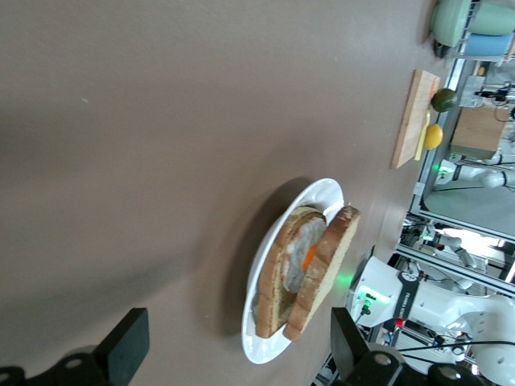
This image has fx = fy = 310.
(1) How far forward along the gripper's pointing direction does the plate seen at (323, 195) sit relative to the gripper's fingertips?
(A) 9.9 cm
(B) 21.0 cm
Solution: B
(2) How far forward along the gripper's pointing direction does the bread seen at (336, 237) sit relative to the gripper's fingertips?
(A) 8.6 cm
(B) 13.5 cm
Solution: B
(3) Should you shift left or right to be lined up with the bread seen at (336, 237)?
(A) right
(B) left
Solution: A
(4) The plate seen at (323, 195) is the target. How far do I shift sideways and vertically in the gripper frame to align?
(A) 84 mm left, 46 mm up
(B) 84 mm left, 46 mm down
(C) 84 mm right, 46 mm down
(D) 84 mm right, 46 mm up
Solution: D
